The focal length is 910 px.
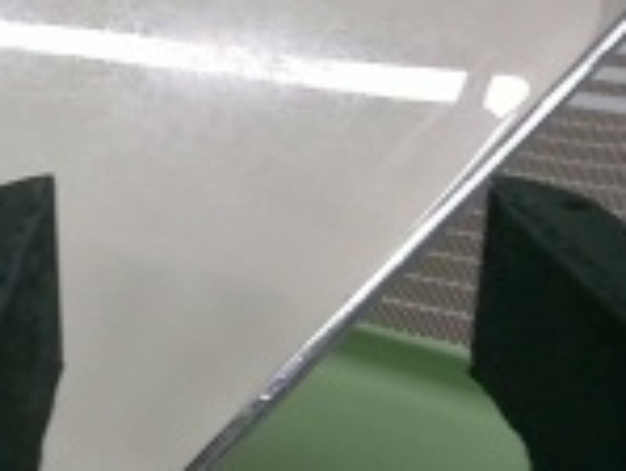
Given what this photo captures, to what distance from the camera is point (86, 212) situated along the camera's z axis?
154 millimetres

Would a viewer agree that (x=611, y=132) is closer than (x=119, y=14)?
No

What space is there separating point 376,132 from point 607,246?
73 mm

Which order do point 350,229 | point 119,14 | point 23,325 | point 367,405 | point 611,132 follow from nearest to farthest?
point 23,325
point 350,229
point 119,14
point 367,405
point 611,132

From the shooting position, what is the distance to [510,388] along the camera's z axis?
0.095 meters

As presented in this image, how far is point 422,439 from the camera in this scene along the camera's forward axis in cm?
24.2

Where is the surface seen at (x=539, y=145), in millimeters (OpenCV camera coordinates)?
(82, -34, 348)

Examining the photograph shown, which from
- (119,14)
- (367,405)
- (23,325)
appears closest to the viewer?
(23,325)

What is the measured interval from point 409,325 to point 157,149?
0.450 feet

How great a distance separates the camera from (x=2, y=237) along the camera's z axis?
83mm

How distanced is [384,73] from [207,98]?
3.1cm

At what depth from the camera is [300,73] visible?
0.533ft

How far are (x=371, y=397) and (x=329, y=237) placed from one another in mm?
116

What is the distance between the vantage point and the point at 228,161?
0.156 m

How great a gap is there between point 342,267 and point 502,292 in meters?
0.050

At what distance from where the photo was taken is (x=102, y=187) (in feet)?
0.511

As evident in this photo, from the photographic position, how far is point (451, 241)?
30.7 cm

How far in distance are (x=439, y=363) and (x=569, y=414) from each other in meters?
0.169

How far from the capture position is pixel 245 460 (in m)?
0.238

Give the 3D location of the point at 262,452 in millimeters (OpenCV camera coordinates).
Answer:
(-14, 56, 239)

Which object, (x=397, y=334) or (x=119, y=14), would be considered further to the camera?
(x=397, y=334)

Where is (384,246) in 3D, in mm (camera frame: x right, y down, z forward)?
(10, 1, 144)
